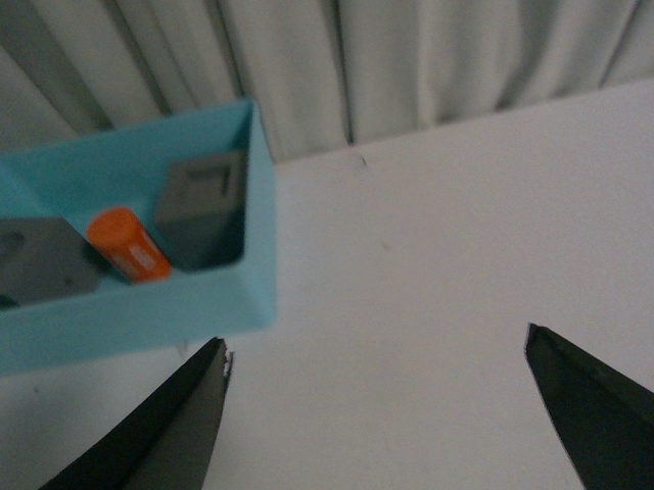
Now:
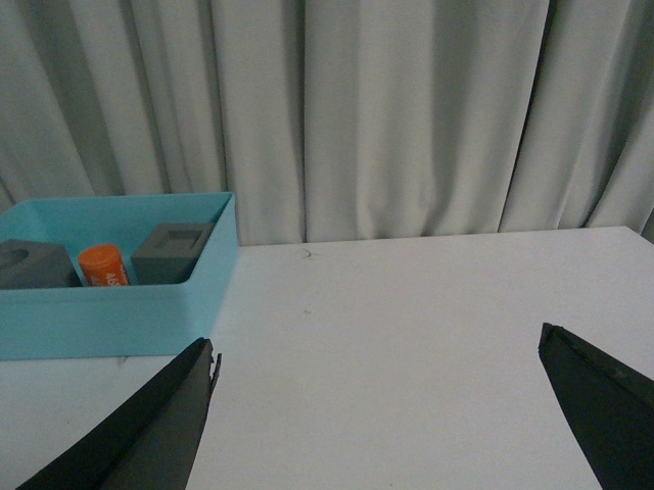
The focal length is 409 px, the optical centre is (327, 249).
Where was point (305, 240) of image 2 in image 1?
[350, 138]
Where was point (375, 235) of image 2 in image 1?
[439, 116]
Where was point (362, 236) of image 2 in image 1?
[423, 121]
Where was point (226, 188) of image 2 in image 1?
[240, 89]
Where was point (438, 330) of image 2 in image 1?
[559, 245]
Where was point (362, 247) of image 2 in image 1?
[427, 139]
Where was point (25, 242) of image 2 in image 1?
[15, 221]
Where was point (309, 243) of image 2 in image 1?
[359, 145]
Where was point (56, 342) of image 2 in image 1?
[100, 344]
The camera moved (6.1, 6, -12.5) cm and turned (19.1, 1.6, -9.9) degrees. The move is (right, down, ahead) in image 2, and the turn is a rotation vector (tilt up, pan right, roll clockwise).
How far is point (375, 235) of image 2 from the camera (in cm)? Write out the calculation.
Same point in image 1: (439, 116)
Lens distortion: small
With the camera's turn undone = (439, 116) rotated by (-19.1, -1.6, 9.9) degrees = (431, 275)
Parallax in x = 431 - 375 = 56 px
Pixels from centre = 431 - 327 = 104 px
Depth = (focal length · move right - pixels from centre · move ahead) / parallax = (409 · 6.1 - 104 · (-12.5)) / 56 = (2494.9 - (-1300)) / 56 = 3794.9 / 56 = 67.8 cm
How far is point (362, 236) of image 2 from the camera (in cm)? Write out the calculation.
Same point in image 1: (423, 121)
Lens distortion: small
With the camera's turn undone = (423, 121) rotated by (-19.1, -1.6, 9.9) degrees = (416, 277)
Parallax in x = 416 - 362 = 54 px
Pixels from centre = 416 - 327 = 89 px
Depth = (focal length · move right - pixels from centre · move ahead) / parallax = (409 · 6.1 - 89 · (-12.5)) / 54 = (2494.9 - (-1112.5)) / 54 = 3607.4 / 54 = 66.8 cm
